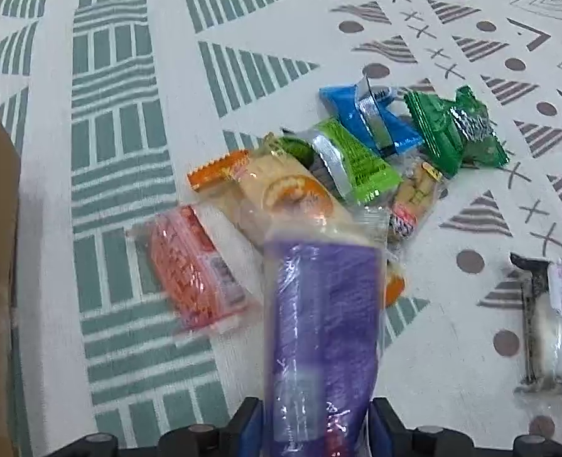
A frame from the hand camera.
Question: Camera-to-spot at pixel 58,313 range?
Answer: 188 mm.

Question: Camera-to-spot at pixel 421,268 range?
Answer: 218 mm.

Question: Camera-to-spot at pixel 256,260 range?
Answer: 209 mm.

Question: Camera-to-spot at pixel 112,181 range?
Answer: 227 mm.

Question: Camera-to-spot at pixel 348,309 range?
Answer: 139 mm.

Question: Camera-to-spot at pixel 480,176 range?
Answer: 256 mm.

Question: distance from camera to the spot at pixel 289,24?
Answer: 305 mm.

